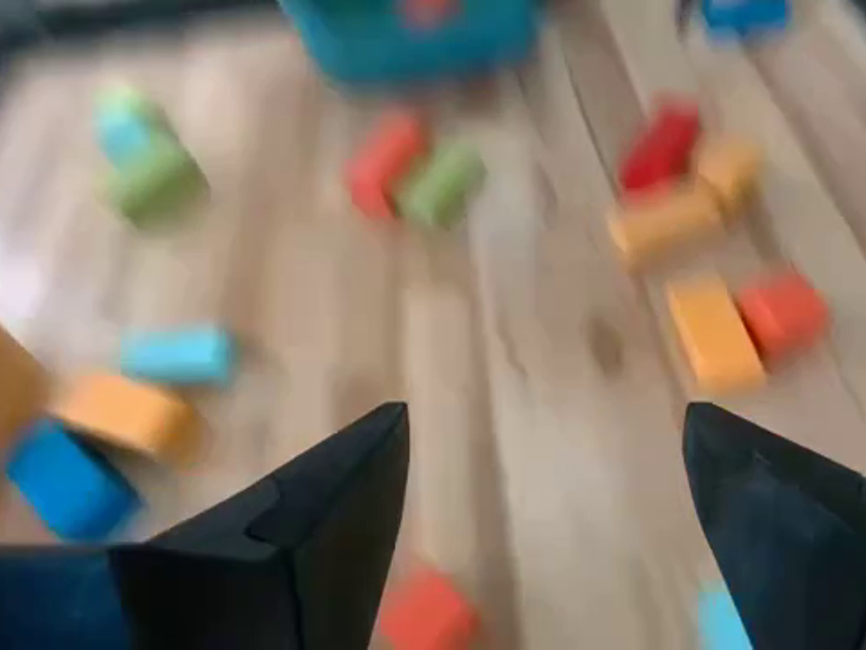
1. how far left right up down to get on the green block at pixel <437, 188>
left: 51 millimeters and up: 13 millimeters
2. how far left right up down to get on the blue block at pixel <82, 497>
left: 205 millimeters and down: 110 millimeters
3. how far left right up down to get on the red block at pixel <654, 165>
right: 80 millimeters and up: 29 millimeters
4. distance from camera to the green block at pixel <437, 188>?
374 millimeters
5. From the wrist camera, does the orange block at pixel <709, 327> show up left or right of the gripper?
right
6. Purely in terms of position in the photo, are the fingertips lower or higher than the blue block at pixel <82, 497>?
higher
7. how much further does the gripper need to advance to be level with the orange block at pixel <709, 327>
186 millimeters
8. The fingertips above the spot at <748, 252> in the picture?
no
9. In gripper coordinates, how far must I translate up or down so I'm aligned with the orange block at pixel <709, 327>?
down: 45 millimeters
